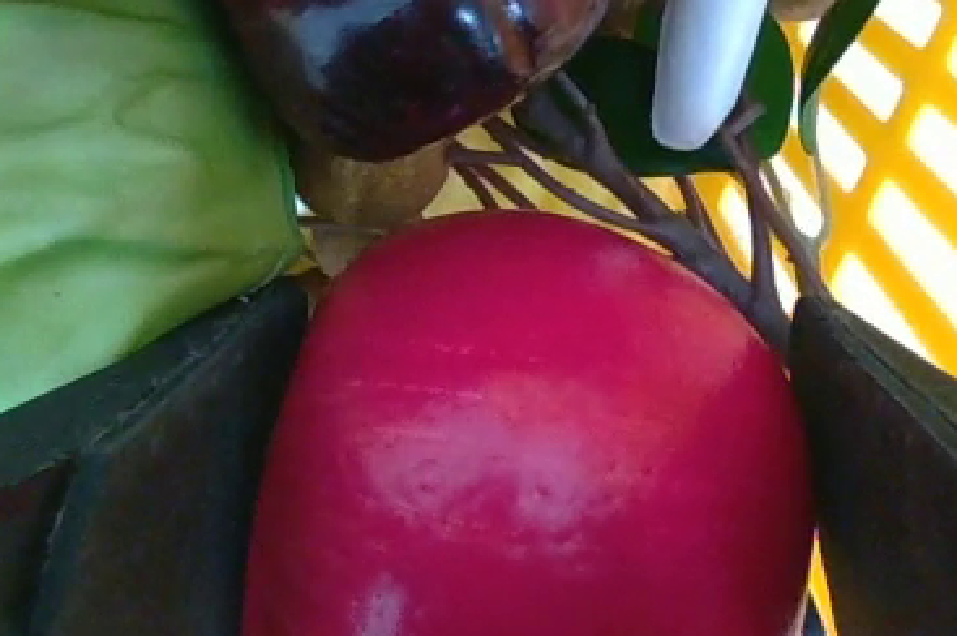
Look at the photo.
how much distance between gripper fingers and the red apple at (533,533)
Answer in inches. Around 2.1 in to the red apple at (533,533).
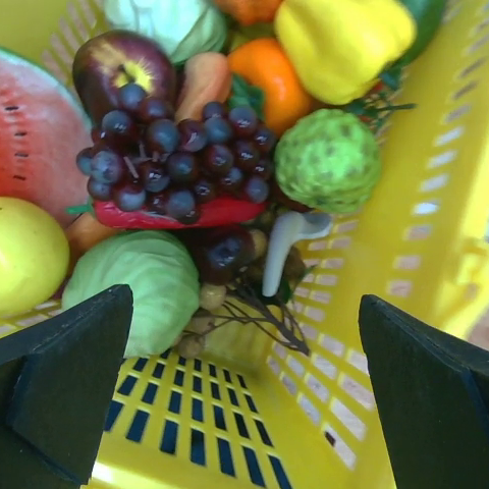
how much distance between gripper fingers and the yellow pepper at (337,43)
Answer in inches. Around 7.6 in to the yellow pepper at (337,43).
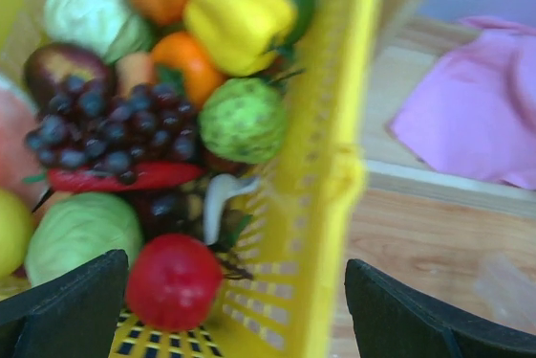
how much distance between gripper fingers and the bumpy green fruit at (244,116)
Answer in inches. Around 7.5 in to the bumpy green fruit at (244,116).
